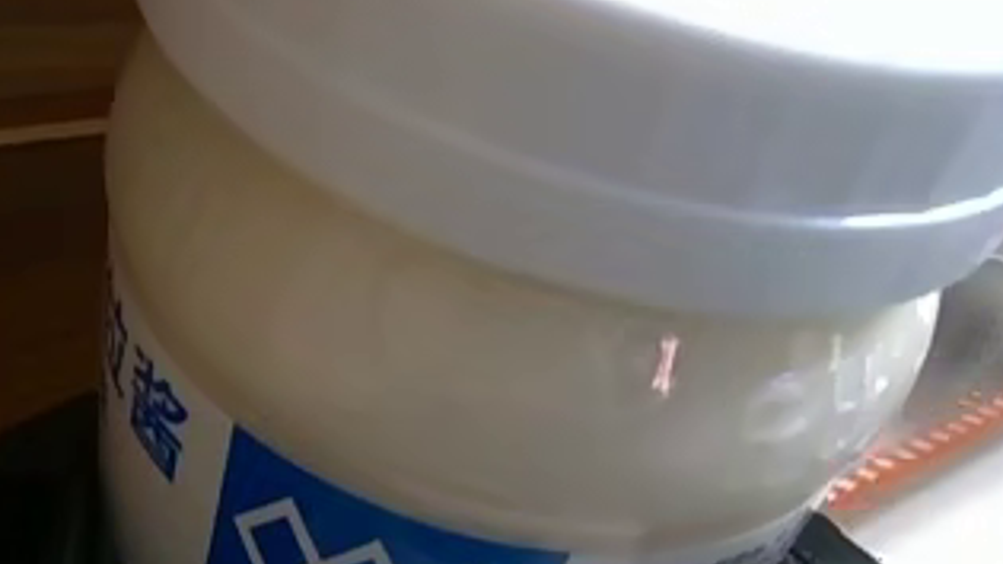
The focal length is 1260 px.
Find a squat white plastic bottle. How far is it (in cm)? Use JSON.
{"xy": [619, 36], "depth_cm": 5.0}
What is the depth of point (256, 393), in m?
0.07
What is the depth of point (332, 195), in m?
0.06
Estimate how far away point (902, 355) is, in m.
0.07
